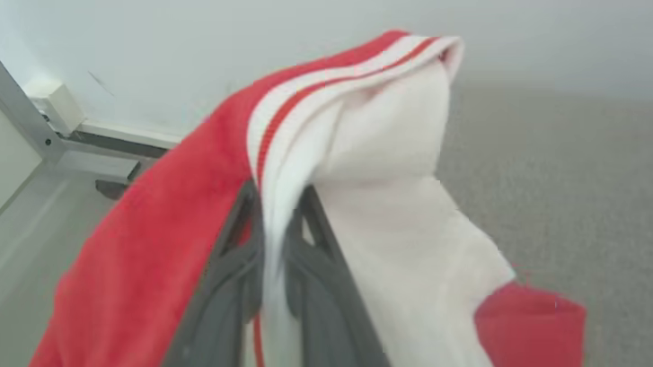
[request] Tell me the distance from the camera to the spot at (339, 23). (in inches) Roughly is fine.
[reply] 19
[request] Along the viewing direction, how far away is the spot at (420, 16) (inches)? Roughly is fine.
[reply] 17
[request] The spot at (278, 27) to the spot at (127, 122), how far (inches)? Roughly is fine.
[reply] 14
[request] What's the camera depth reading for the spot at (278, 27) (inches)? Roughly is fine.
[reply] 19
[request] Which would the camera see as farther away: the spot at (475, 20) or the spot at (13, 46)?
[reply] spot at (13, 46)
